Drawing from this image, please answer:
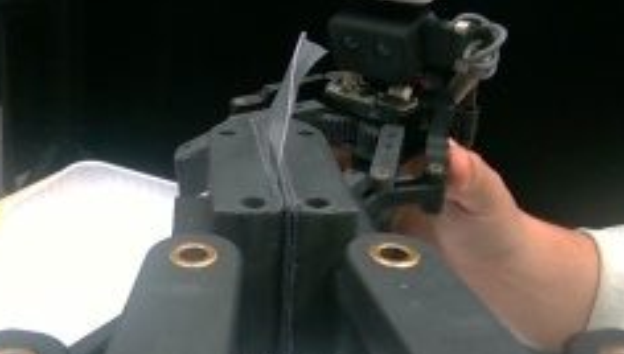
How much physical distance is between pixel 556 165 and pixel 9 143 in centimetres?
130.0

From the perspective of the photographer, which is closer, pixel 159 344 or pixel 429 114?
pixel 159 344

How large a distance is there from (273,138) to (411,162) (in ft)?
0.534

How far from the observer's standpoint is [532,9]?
990 mm

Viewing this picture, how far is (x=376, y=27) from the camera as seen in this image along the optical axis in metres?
0.274

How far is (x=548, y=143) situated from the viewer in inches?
41.21

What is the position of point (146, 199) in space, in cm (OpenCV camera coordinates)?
(-15.8, 2.1, 53.2)

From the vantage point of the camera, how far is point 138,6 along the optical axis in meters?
1.262

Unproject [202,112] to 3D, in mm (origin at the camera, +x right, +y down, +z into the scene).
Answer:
(-249, -146, 1277)

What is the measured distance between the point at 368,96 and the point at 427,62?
0.031 m

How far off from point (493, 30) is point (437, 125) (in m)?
0.055

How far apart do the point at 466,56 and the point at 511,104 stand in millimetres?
816

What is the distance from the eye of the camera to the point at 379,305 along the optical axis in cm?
7.0

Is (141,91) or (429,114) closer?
(429,114)

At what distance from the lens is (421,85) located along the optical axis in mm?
290

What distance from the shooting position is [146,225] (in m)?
0.545

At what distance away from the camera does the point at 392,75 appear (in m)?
0.283

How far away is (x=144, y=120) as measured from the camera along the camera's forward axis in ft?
4.428

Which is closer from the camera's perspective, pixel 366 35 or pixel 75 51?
pixel 366 35

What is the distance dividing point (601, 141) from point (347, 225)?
1.042 m

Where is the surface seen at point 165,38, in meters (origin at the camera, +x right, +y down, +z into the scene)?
(-0.330, -0.313, 1.260)

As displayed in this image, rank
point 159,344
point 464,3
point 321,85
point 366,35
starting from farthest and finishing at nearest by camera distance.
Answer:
point 464,3
point 321,85
point 366,35
point 159,344

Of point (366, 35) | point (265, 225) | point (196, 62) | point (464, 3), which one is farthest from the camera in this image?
point (196, 62)
